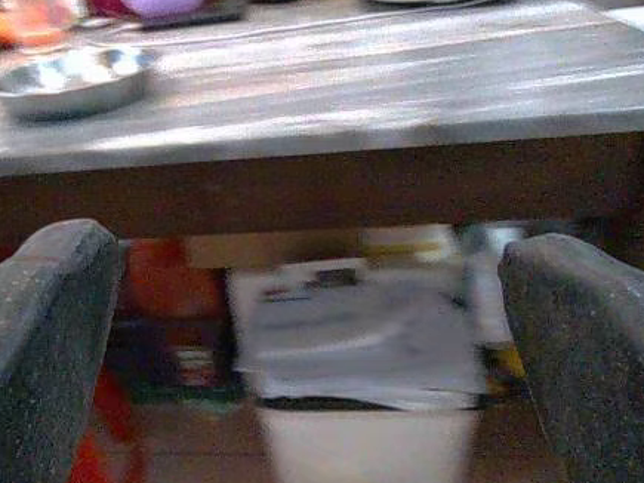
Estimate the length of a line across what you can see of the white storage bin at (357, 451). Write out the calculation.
True span ≈ 29.6 cm
Edge pixels: (268, 450), (467, 453)
Span in pixels = √((467 - 268)² + (453 - 450)²) = 199 px
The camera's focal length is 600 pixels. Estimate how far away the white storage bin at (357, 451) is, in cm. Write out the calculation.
Depth = focal length · true span / span in pixels = 600 · 29.6 / 199 = 89.2 cm
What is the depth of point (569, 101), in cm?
38.8
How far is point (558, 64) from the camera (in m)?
0.464
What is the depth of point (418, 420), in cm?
84.1
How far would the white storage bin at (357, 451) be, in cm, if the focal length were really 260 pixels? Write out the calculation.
Depth = focal length · true span / span in pixels = 260 · 29.6 / 199 = 38.7 cm
